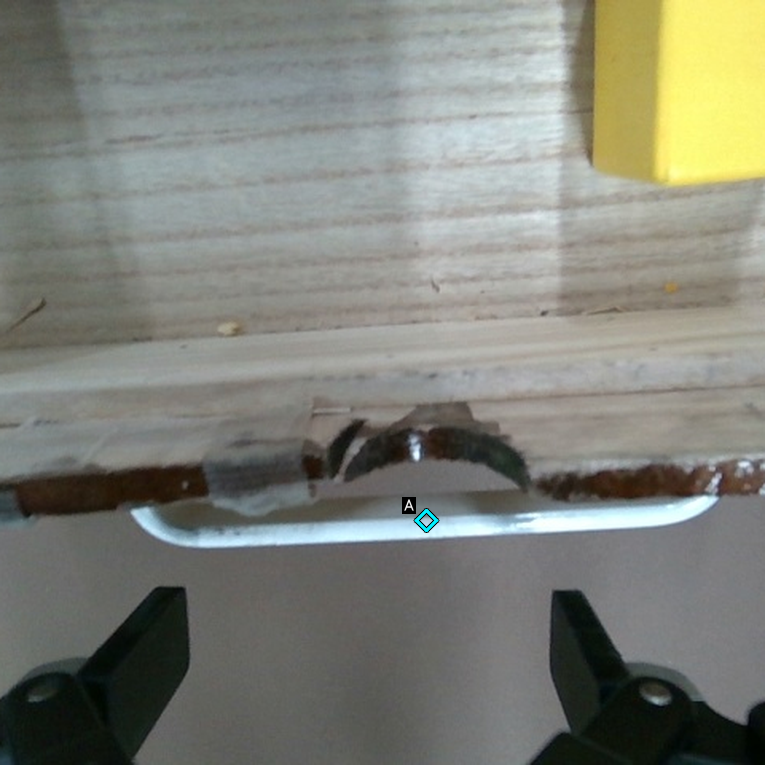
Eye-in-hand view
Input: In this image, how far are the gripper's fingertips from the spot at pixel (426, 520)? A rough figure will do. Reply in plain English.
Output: Approximately 0.06 m.
